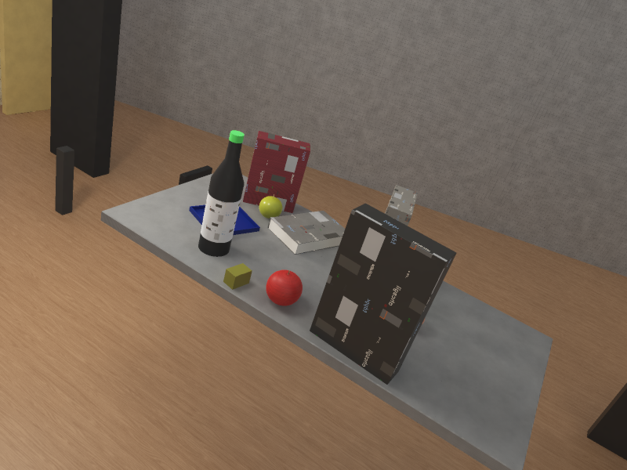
Is it more than 0.77 meters from the camera to the surface at (488, 309)?
Answer: Yes.
Of the surface at (362, 237) and the bottle at pixel (222, 201), which is a longer way from the camera? Reply in plain English.
Answer: The bottle at pixel (222, 201), it's more distant.
Estimate the real-world distance between the bottle at pixel (222, 201) and the block at pixel (237, 276). Reply in plain English.
Answer: roughly 0.171 meters
Distance between the box at pixel (379, 291) and the book at pixel (306, 231) please
Reply in plain English.
Answer: Approximately 0.457 meters.
What's the depth to the book at pixel (306, 231)? Reply in plain English.
Answer: Somewhere near 1.371 meters.
Guess how far the block at pixel (237, 276) is from the lens. Reply in plain English.
Answer: Close to 1.116 meters.
